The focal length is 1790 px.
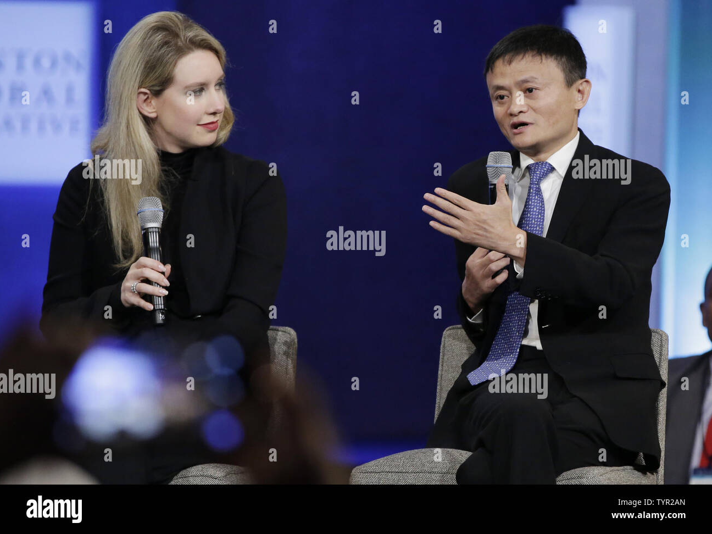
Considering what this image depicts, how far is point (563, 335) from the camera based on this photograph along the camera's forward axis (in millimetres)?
5340

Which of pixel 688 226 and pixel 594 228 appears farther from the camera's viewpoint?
pixel 688 226

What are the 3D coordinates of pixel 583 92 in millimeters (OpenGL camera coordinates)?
(732, 560, -5738)

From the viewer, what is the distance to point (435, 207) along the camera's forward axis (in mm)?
7437

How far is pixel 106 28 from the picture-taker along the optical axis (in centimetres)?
695

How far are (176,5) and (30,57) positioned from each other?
0.61 metres

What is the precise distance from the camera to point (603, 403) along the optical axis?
5.07 meters

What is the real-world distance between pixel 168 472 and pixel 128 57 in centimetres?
156

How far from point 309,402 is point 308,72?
1345 millimetres

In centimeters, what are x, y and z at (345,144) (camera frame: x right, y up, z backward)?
(-4, 50, -726)

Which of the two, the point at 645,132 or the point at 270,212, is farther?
the point at 645,132

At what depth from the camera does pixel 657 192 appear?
539cm

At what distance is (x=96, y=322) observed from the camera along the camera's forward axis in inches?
216

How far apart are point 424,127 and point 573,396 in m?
2.33

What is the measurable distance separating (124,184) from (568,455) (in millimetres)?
1772

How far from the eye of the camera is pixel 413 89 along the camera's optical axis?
7242mm

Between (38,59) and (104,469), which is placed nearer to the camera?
(104,469)

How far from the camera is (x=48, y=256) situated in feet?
22.3

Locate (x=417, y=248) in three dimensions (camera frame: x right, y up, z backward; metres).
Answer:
(0.26, 0.08, -7.40)

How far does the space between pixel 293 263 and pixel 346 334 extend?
363 millimetres

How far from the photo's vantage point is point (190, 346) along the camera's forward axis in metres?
5.35
